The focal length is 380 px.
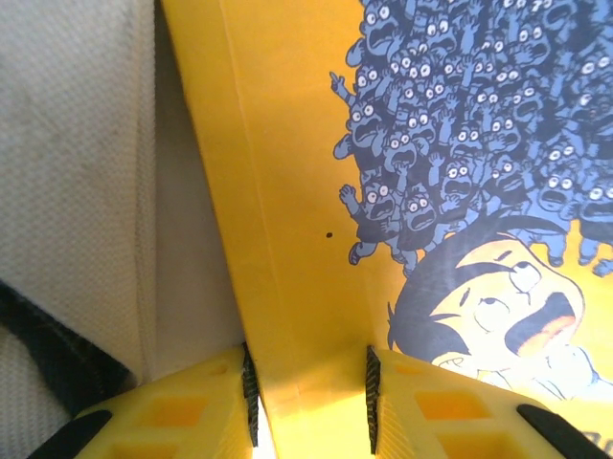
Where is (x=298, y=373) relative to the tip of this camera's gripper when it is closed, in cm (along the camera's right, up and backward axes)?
(-0.4, -0.1, 0.1)

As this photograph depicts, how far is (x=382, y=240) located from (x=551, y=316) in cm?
5.2

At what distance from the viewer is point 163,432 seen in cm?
5.9

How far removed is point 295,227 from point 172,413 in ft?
0.142

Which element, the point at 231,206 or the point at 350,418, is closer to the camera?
the point at 231,206

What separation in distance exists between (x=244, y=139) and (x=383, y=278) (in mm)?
47

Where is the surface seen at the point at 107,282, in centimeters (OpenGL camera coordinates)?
(-3.4, -0.9, -6.4)

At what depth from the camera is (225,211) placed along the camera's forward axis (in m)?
0.079

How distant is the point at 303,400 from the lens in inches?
3.76

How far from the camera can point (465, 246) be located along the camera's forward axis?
0.094 metres

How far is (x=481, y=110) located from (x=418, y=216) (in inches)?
1.09

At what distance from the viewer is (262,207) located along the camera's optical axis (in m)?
0.082

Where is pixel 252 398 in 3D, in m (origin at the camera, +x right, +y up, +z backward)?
(-0.012, -0.037, -0.083)

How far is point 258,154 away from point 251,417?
0.057 meters

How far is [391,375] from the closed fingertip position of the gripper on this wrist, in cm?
2.4

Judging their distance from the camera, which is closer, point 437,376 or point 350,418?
point 437,376

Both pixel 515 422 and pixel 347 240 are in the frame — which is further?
pixel 347 240

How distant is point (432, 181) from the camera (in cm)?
8.7

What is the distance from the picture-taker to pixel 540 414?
2.40 inches

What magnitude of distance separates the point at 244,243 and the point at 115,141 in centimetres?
3.2

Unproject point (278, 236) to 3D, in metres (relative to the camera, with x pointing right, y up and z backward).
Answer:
(-0.006, -0.002, -0.084)

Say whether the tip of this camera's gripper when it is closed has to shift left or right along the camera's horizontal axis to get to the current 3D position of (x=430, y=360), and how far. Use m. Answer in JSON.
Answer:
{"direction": "right", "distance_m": 0.031}

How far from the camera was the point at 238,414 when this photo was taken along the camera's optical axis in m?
0.070

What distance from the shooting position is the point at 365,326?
9.5 cm
